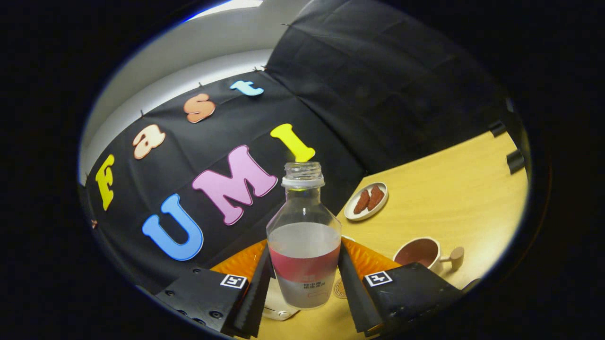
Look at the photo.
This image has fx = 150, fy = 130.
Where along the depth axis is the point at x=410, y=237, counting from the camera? ~303 millimetres
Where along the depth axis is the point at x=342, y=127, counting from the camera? ~1028 millimetres
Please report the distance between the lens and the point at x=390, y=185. ~596 millimetres
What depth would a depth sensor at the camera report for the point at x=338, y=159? ~984 millimetres
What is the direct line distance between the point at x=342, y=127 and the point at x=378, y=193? ~665 millimetres
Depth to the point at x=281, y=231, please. ~103 millimetres
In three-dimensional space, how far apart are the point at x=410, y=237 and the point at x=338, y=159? ~747 millimetres
